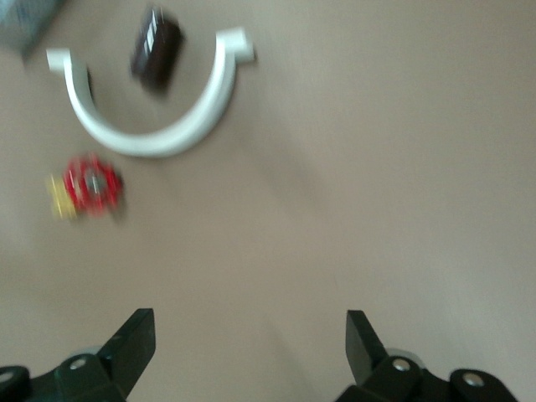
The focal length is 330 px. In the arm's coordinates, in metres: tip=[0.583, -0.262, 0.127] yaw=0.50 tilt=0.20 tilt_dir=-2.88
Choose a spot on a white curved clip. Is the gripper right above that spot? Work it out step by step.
White curved clip: pixel (152, 146)
Going straight down, the gripper lands at: (287, 268)
Gap right in the picture ≈ -0.114 m
Gap up in the picture ≈ 0.110 m
Picture right, in the arm's axes = (cos(yaw), sin(yaw)) = (cos(0.50), sin(0.50)) = (0.878, 0.479)
Picture up, in the arm's axes = (-sin(yaw), cos(yaw)) = (-0.479, 0.878)
Move = gap right * picture right + gap up * picture up = -0.114 * (0.878, 0.479) + 0.110 * (-0.479, 0.878) = (-0.153, 0.042) m
Goal = tip + move = (0.583, -0.262) + (-0.153, 0.042) = (0.430, -0.220) m
Distance to move = sqrt((-0.153)^2 + 0.042^2) = 0.159 m
Lined up (within 0.02 m)? 0.159 >= 0.02, so no
